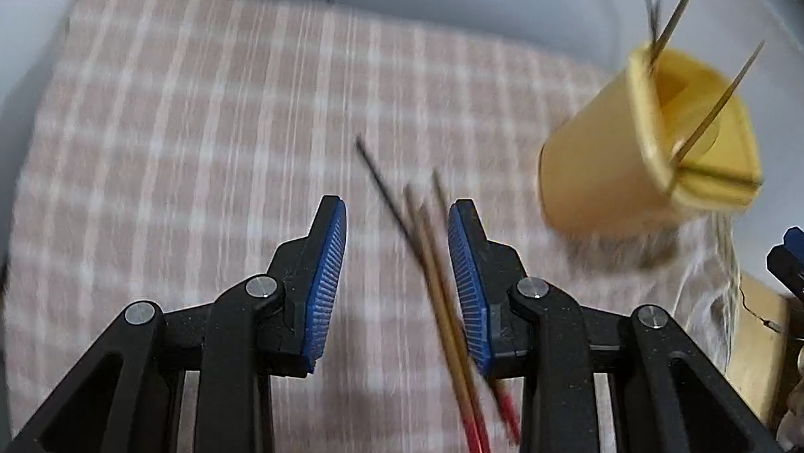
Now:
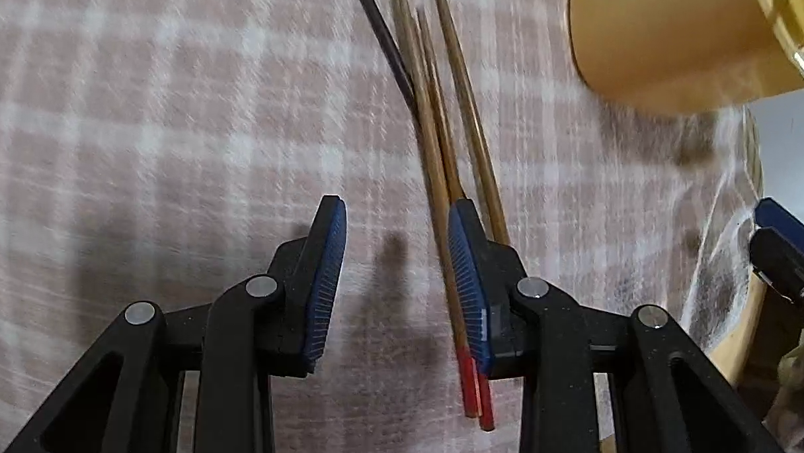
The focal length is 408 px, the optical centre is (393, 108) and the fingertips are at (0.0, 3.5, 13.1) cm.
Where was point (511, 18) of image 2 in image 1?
[492, 192]
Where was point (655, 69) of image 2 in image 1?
[600, 218]
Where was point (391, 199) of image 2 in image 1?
[411, 329]
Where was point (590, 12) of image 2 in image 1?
[556, 170]
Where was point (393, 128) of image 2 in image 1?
[410, 284]
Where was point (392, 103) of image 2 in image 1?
[409, 268]
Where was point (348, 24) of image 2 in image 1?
[376, 217]
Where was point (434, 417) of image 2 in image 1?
out of view
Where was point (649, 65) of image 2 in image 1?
[596, 216]
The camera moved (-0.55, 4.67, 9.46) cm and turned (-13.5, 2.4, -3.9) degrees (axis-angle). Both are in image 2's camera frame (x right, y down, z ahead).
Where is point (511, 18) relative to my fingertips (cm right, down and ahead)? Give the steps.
Same point in image 1: (492, 192)
Lens distortion: too large to triangulate
Depth ≈ 22.2 cm
Right of the camera ≈ 6.7 cm
Down from the camera ≈ -5.1 cm
Offset = (right, down, depth) − fingertips = (6.7, -5.1, 22.2) − (0.0, 3.5, 13.1) = (6.7, -8.6, 9.1) cm
Would the fingertips close on that exact spot? no
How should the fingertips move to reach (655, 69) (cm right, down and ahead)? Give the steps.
Same point in image 1: (600, 218)
Lens distortion: too large to triangulate
Depth ≈ 18.5 cm
Right of the camera ≈ 14.0 cm
Down from the camera ≈ -2.1 cm
Offset = (right, down, depth) − fingertips = (14.0, -2.1, 18.5) − (0.0, 3.5, 13.1) = (14.0, -5.6, 5.4) cm
Would the fingertips close on that exact spot? no
